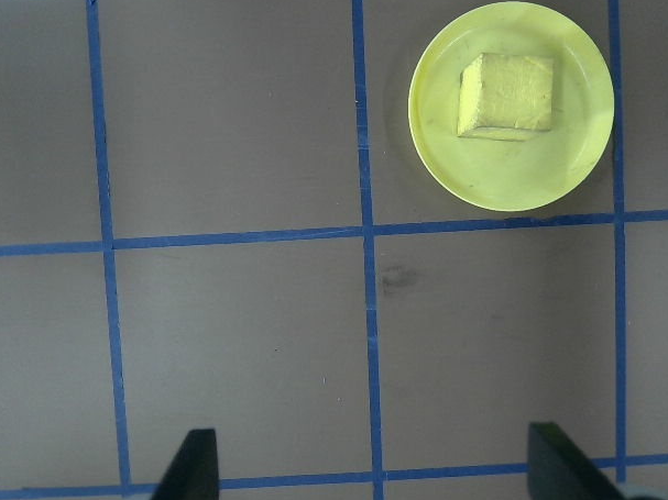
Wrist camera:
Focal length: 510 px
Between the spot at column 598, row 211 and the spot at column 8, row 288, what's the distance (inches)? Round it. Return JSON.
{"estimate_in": 22}
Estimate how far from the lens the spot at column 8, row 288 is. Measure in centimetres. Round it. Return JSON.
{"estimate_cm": 48}
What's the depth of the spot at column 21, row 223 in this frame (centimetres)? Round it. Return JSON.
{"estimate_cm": 47}
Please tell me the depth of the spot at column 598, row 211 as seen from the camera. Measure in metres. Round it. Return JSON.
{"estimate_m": 0.48}
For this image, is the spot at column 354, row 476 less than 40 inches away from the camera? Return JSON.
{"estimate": true}
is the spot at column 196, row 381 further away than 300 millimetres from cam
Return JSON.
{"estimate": true}
